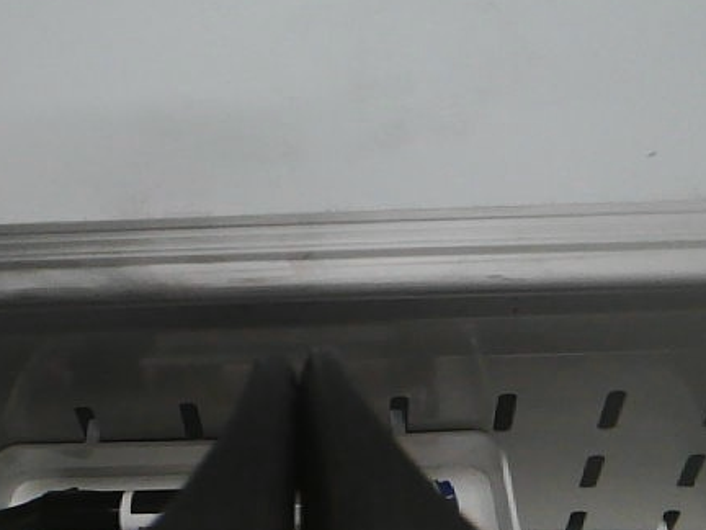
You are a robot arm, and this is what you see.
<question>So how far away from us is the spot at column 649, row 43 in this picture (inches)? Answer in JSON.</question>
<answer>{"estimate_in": 7.7}</answer>
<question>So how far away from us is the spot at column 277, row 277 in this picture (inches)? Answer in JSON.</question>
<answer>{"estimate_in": 7.4}</answer>
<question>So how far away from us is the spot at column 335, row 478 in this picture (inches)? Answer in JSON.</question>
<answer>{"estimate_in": 3.3}</answer>
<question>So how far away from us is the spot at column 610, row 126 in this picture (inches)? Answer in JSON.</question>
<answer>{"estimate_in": 7.7}</answer>
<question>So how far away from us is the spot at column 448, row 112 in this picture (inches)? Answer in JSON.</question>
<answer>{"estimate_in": 7.7}</answer>
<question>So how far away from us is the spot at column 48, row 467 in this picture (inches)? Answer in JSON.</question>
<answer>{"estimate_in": 12.6}</answer>
